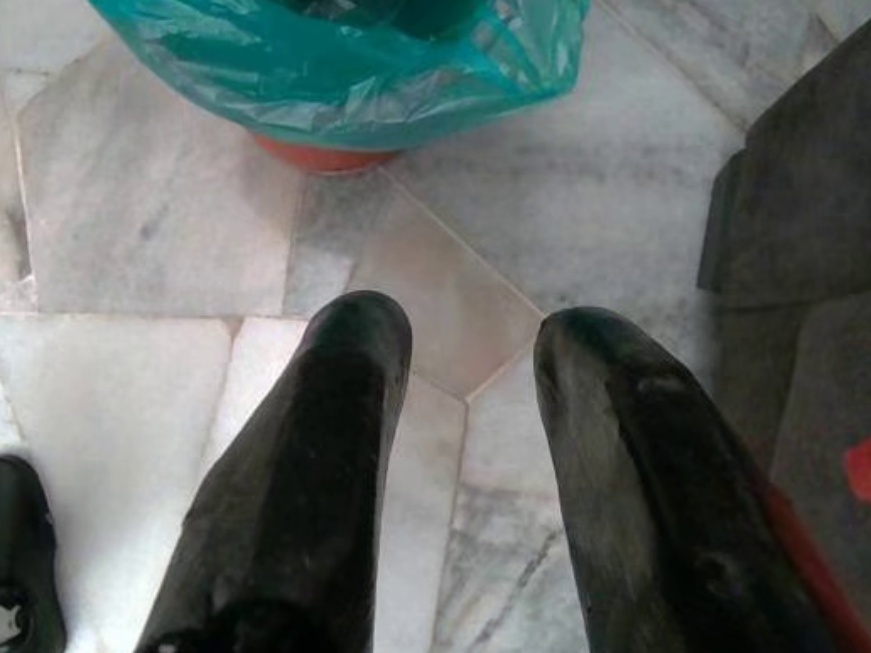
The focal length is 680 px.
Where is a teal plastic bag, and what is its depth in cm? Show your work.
Pixel: (468, 24)
Edge pixels: (107, 20), (583, 20)
Size in pixels = 583 - 107 = 476 px
Actual size ≈ 27.6 cm
Distance from the camera = focal length · actual size / size in pixels = 680 · 27.6 / 476 = 39.4 cm
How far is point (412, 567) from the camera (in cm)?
65.1
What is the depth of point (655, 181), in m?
0.701
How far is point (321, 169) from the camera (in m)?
0.644
